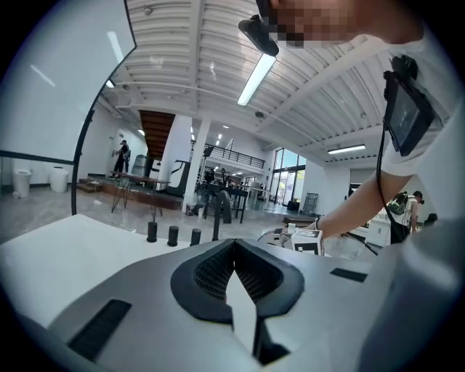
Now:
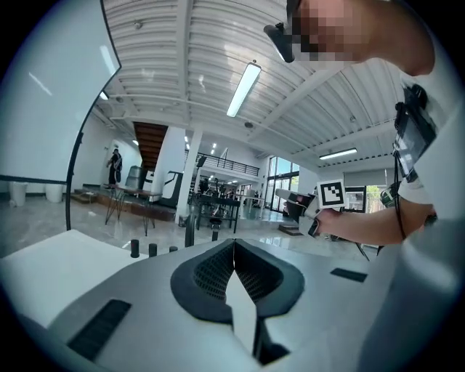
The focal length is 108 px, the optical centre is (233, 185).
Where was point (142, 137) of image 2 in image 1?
[148, 126]
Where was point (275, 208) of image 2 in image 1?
[279, 201]
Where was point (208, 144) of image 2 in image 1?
[213, 135]
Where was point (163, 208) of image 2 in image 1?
[170, 197]
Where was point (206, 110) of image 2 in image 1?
[216, 99]
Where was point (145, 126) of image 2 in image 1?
[152, 114]
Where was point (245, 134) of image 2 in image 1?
[254, 124]
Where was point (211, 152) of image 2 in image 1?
[216, 143]
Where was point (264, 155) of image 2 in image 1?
[271, 147]
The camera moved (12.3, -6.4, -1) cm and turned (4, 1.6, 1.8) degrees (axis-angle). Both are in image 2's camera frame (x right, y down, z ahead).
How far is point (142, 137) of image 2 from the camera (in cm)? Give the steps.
Same point in image 1: (148, 126)
Lens distortion: too large to triangulate
Estimated depth: about 309.0 cm
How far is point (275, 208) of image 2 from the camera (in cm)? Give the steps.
Same point in image 1: (279, 201)
Lens distortion: small
Without the rotation = (279, 201) rotated by (-4, -1.6, -1.8) degrees = (277, 207)
Parallax in x = 277 - 275 = 2 px, too small to triangulate
Estimated depth: about 507.0 cm
